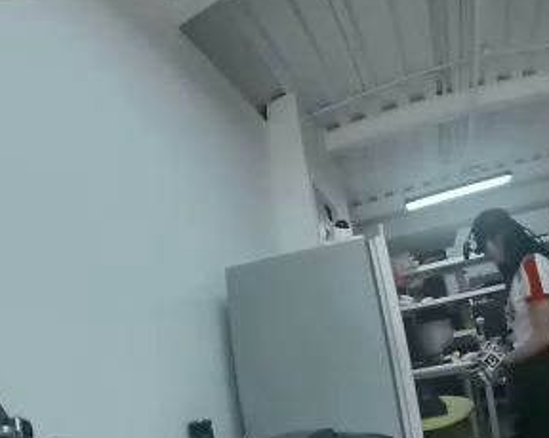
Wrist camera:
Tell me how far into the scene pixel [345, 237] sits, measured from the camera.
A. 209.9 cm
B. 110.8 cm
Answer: B.
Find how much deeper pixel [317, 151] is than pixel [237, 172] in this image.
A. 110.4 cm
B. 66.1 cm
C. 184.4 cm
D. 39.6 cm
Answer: B.
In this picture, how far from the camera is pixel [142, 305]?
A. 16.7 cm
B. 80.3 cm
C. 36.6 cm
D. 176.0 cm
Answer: B.
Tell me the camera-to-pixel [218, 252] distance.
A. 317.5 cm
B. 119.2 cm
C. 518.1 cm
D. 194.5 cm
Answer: B.
